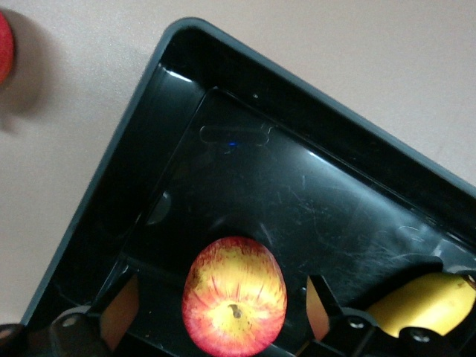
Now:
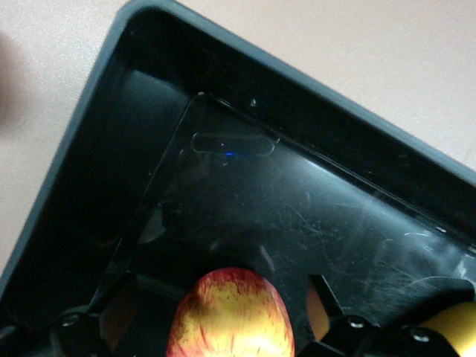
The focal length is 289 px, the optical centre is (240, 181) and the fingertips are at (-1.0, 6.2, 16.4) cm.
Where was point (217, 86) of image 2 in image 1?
[228, 81]
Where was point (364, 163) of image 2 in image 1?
[350, 152]
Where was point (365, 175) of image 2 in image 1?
[352, 162]
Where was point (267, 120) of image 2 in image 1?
[270, 112]
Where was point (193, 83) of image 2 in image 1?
[208, 79]
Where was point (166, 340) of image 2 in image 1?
[182, 291]
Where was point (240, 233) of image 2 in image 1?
[244, 209]
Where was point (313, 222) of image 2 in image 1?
[307, 201]
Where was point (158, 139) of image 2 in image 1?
[174, 129]
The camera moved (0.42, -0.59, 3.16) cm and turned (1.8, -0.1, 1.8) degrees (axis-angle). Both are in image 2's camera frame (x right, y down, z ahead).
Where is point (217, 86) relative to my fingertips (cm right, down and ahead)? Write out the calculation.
Same point in image 1: (228, 81)
Lens distortion: small
Without the rotation = (228, 81) rotated by (-1.8, 0.1, -1.8) degrees = (226, 91)
Parallax in x = 226 − 217 = 9 px, too small to triangulate
Estimated depth ≈ 14.6 cm
Right of the camera = (x − centre x) × depth / focal length = (217 − 240) × 14.6 / 289 = -1.2 cm
Down from the camera = (y − centre y) × depth / focal length = (86 − 181) × 14.6 / 289 = -4.8 cm
From the fingertips = (right, down, depth) − fingertips = (-1.2, -4.8, 14.6) − (-1.0, 6.2, 16.4) = (-0.2, -11.0, -1.8) cm
Would closing now pinch that exact spot? no
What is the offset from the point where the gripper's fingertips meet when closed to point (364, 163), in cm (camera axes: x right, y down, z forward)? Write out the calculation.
Same point in image 1: (350, 152)
Lens distortion: small
Without the rotation = (350, 152) rotated by (-1.8, 0.1, -1.8) degrees = (349, 158)
Parallax in x = 349 − 364 = -15 px
Pixels from centre = 349 − 240 = 109 px
Depth = (focal length × move right − pixels from centre × move ahead) / parallax = (289 × 0.42 − 109 × 3.16) / (-15) = (121.38 − 344.44) / (-15) = -223.06 / (-15) = 14.9 cm
Right of the camera = (x − centre x) × depth / focal length = (364 − 240) × 14.9 / 289 = 6.4 cm
Down from the camera = (y − centre y) × depth / focal length = (163 − 181) × 14.9 / 289 = -0.9 cm
From the fingertips = (right, down, depth) − fingertips = (6.4, -0.9, 14.9) − (-1.0, 6.2, 16.4) = (7.4, -7.1, -1.5) cm
Would closing now pinch that exact spot? no
